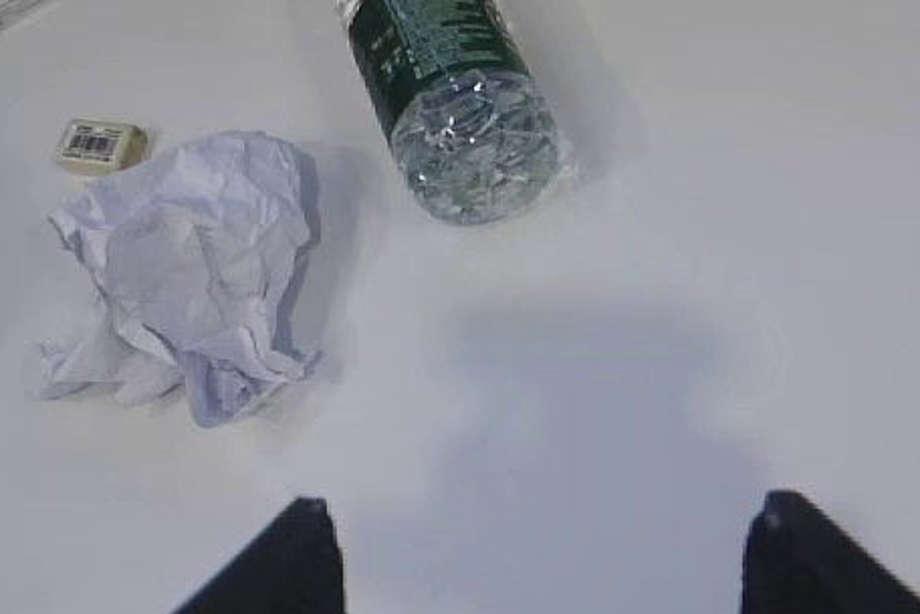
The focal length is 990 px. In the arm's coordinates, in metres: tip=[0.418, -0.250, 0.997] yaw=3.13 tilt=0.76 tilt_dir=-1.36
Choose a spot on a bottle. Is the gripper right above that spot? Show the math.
Bottle: pixel (442, 61)
Where the gripper would land: (659, 594)
Offset right in the picture ~ -0.064 m
Offset up in the picture ~ 0.179 m
Picture right, in the arm's axes = (cos(yaw), sin(yaw)) = (cos(3.13), sin(3.13)) = (-1.000, 0.012)
Picture up, in the arm's axes = (-sin(yaw), cos(yaw)) = (-0.012, -1.000)
Move = offset right * picture right + offset up * picture up = -0.064 * (-1.000, 0.012) + 0.179 * (-0.012, -1.000) = (0.062, -0.180) m
Target = tip + move = (0.418, -0.250) + (0.062, -0.180) = (0.480, -0.430) m
Length of the move = sqrt(0.062**2 + (-0.180)**2) = 0.190 m
Lined up (within 0.02 m)? 0.190 >= 0.02, so no
